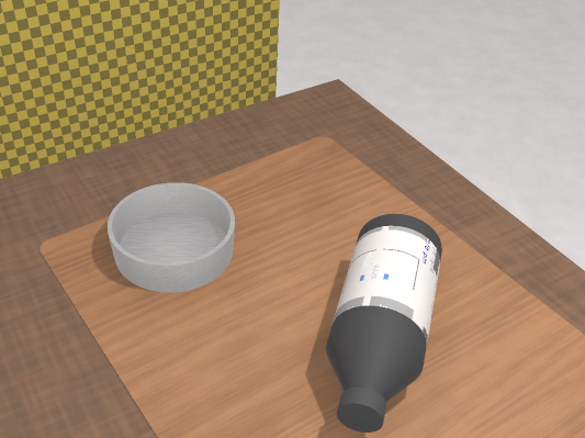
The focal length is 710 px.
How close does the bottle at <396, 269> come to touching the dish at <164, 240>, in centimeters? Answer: 10 centimeters
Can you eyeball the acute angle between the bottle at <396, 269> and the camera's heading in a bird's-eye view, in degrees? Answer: 12°
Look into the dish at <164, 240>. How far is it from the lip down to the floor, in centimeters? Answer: 3 centimeters
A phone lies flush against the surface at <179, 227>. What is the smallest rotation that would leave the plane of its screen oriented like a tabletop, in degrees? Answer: 0°
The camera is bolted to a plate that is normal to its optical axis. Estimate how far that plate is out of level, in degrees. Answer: 50°
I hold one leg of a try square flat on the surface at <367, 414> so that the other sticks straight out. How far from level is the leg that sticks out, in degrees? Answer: 0°
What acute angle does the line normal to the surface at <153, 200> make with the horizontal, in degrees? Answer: 4°
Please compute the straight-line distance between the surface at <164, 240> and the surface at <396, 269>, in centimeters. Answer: 21 centimeters
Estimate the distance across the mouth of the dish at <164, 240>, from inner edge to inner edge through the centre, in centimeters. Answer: 10 centimeters
